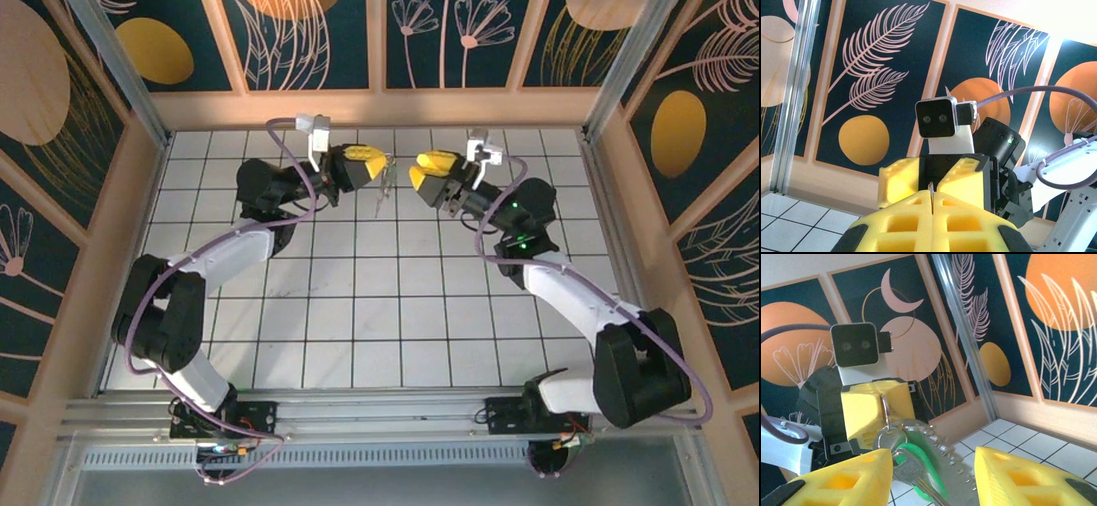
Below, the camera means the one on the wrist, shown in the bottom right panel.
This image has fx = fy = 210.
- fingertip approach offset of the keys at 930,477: 1.7cm
